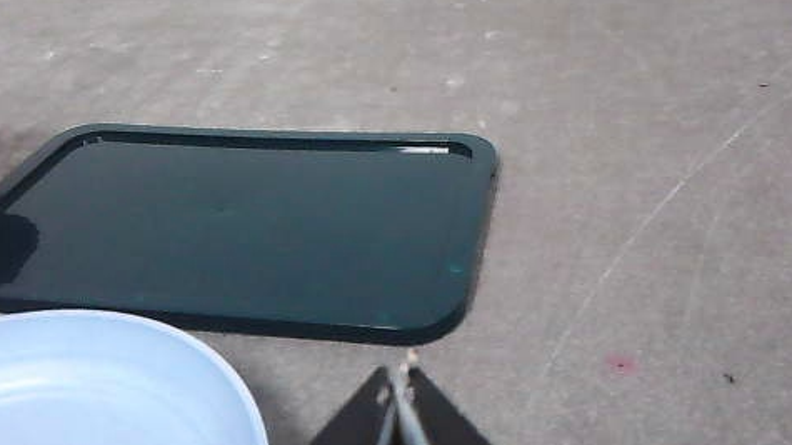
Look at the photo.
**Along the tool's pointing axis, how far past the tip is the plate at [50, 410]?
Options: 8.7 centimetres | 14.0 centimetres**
14.0 centimetres

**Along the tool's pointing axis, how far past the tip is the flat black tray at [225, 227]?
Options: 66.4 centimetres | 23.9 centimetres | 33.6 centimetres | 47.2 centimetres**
23.9 centimetres

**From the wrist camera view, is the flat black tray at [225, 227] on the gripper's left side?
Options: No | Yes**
Yes

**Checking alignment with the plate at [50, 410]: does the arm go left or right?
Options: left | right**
left

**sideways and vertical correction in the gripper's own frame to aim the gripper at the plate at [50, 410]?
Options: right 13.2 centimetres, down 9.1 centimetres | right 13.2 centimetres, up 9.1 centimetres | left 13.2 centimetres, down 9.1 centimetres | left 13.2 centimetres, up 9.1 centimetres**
left 13.2 centimetres, down 9.1 centimetres

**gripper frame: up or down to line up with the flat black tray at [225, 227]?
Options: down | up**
down

